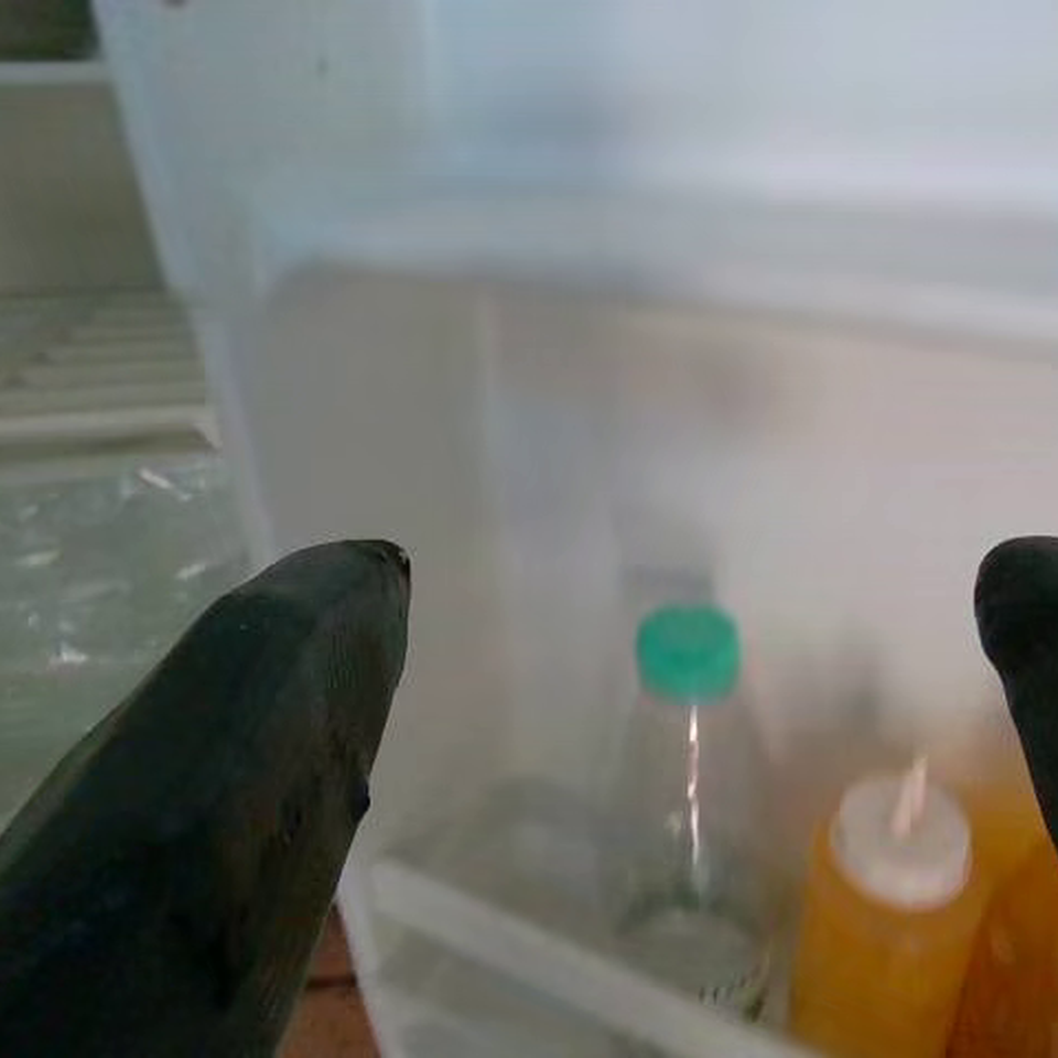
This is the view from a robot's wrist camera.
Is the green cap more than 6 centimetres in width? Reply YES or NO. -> NO
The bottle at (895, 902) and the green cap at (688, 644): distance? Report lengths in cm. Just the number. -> 8.8
